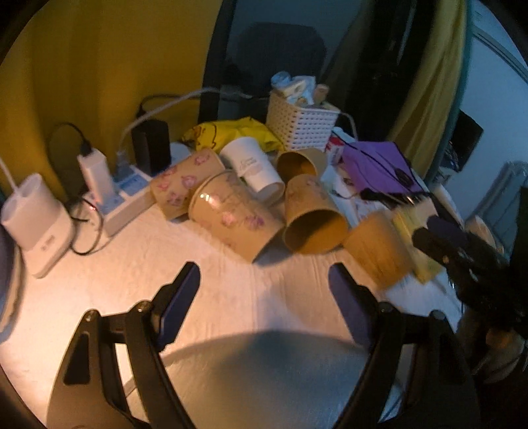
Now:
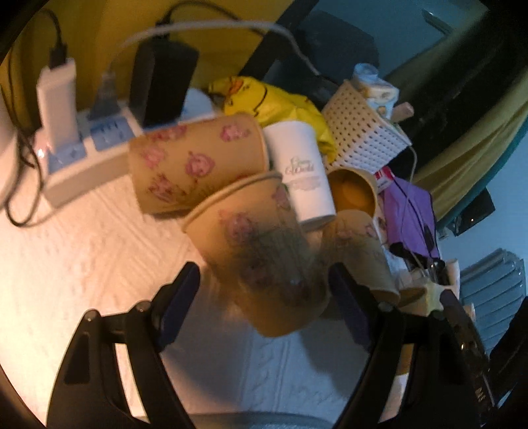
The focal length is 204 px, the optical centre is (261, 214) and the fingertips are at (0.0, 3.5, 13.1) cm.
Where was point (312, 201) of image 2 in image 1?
[261, 178]
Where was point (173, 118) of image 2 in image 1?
[167, 165]
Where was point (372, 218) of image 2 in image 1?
[316, 176]
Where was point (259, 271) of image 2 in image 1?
[229, 216]
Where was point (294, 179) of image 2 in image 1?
[245, 171]
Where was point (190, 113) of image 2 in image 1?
[177, 158]
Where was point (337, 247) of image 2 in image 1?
[288, 200]
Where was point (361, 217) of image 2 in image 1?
[303, 177]
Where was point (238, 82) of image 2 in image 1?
[198, 128]
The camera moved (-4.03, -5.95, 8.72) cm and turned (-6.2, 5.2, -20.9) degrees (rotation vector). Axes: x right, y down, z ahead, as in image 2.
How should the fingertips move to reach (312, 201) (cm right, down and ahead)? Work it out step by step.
In image 1: (261, 178)
Lens distortion: small
Corrected for the turn = (261, 178) rotated by (6.2, -5.2, 20.9) degrees = (260, 154)
Shift in x = 260 − 312 = -52 px
Pixels from centre = 260 − 261 = -1 px
Depth = (focal length × move right − pixels from centre × move ahead) / shift = (204 × (-4.03) − (-1) × 8.72) / (-52) = (-822.12 − (-8.72)) / (-52) = -813.4 / (-52) = 15.6 cm
Right of the camera = (x − centre x) × depth / focal length = (312 − 261) × 15.6 / 204 = 3.9 cm
Down from the camera = (y − centre y) × depth / focal length = (201 − 214) × 15.6 / 204 = -1.0 cm
From the fingertips = (right, down, depth) − fingertips = (3.9, -1.0, 15.6) − (0.0, 3.5, 13.1) = (3.9, -4.5, 2.5) cm
Is that point where the fingertips would close? no
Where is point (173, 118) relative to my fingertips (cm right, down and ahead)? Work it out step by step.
In image 1: (167, 165)
Lens distortion: noticeable, but triangulation still works here
Corrected for the turn = (167, 165) rotated by (6.2, -5.2, 20.9) degrees = (170, 102)
Shift in y = 102 − 118 = -16 px
Pixels from centre = 102 − 214 = -112 px
Depth = (focal length × move down − pixels from centre × move ahead) / shift = (204 × (-5.95) − (-112) × 8.72) / (-16) = (-1213.8 − (-976.64)) / (-16) = -237.16 / (-16) = 14.8 cm
Right of the camera ≈ -7.6 cm
Down from the camera ≈ -8.2 cm
From the fingertips = (right, down, depth) − fingertips = (-7.6, -8.2, 14.8) − (0.0, 3.5, 13.1) = (-7.6, -11.7, 1.7) cm
Is that point where the fingertips would close? no
